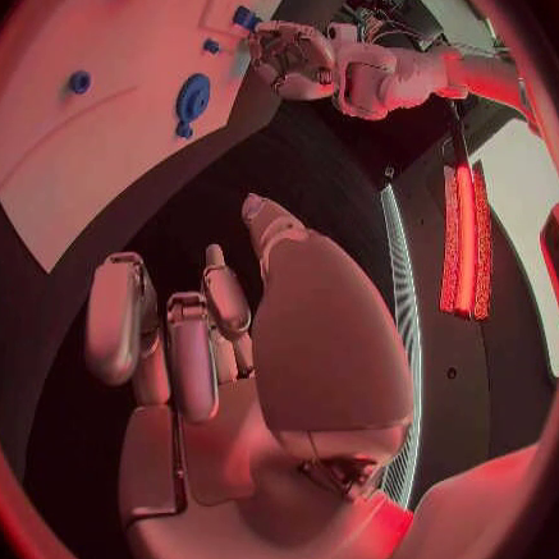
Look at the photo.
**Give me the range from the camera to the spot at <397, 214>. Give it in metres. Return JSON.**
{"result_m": 1.97}

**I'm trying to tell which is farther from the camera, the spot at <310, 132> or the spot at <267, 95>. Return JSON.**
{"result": "spot at <310, 132>"}

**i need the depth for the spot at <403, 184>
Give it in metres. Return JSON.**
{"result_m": 2.07}

